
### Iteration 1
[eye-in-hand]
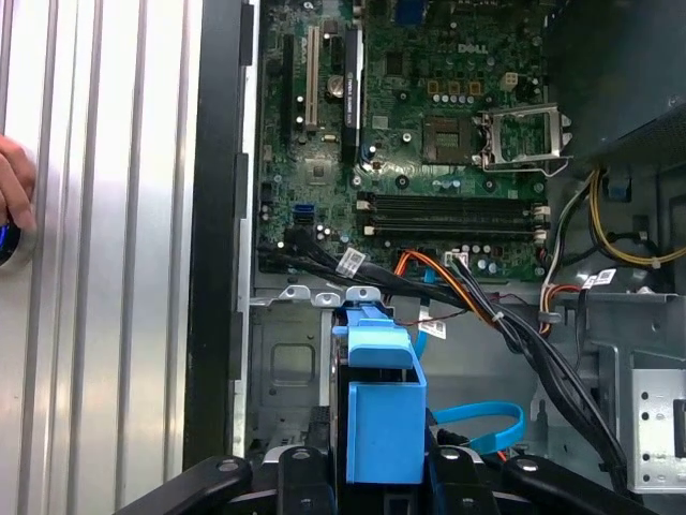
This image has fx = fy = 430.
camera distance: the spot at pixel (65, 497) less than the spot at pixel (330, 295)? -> No.
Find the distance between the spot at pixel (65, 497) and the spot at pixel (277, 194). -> Roughly 31.2 centimeters.

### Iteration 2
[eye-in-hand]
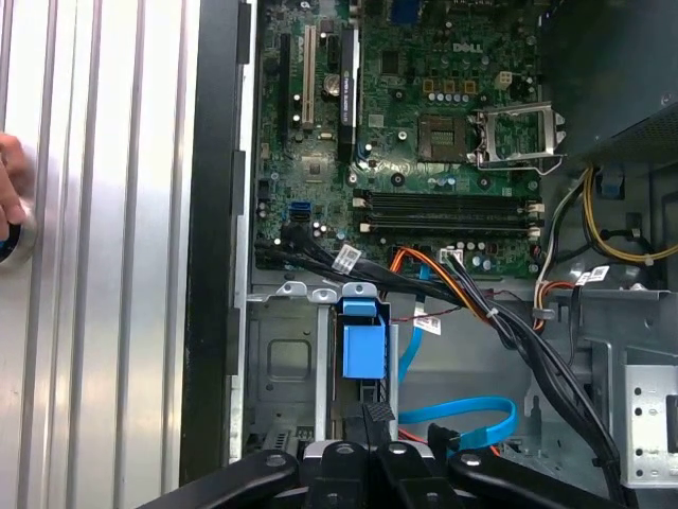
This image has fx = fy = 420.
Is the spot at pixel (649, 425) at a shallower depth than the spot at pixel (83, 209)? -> Yes.

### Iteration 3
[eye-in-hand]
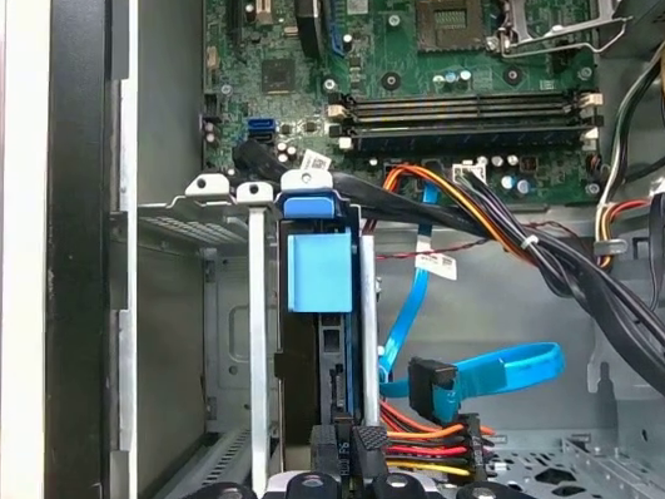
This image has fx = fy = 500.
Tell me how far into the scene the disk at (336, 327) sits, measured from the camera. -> Roughly 16.7 centimeters.
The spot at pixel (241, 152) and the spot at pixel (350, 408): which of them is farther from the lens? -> The spot at pixel (241, 152).
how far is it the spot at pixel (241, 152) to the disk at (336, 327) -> Roughly 13.7 centimeters.

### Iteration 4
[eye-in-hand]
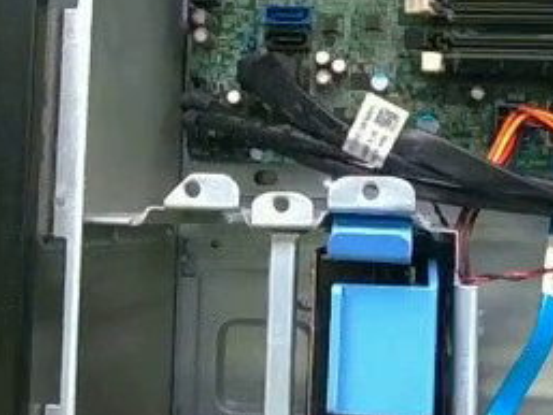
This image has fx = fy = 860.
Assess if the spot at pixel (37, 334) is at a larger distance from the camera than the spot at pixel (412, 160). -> No.
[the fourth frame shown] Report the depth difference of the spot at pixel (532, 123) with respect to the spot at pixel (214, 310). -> Roughly -6.1 centimeters.
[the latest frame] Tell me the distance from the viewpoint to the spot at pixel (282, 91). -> Roughly 25.9 centimeters.
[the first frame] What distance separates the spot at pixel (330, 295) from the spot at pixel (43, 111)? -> Roughly 34.2 centimeters.
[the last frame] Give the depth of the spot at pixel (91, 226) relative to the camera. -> Roughly 17.9 centimeters.
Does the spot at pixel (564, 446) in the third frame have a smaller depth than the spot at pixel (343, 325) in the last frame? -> No.
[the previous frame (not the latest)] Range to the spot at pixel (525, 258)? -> Roughly 25.1 centimeters.
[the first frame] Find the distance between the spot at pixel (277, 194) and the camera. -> Roughly 35.6 centimeters.
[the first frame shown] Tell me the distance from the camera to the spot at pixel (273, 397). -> Roughly 35.9 centimeters.
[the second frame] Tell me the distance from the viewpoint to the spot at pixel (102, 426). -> Roughly 36.0 centimeters.
